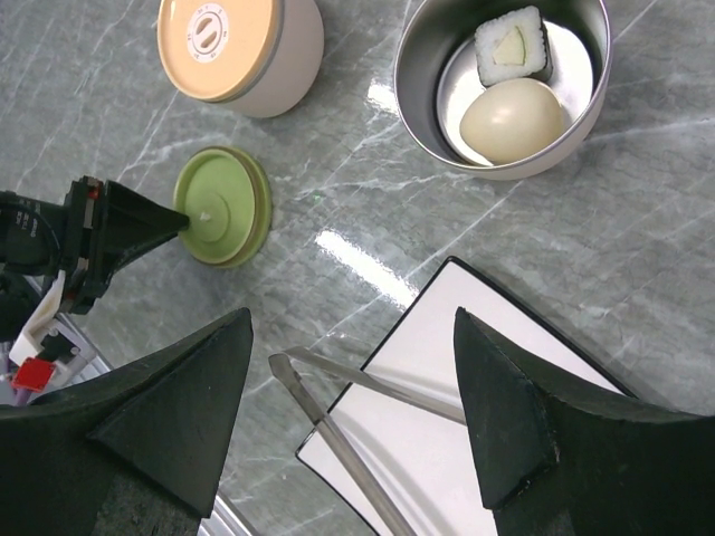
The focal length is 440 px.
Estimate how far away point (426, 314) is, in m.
0.312
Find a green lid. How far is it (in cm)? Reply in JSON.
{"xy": [221, 192], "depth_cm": 40.0}
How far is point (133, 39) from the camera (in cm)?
46.6
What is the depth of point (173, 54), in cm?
34.0
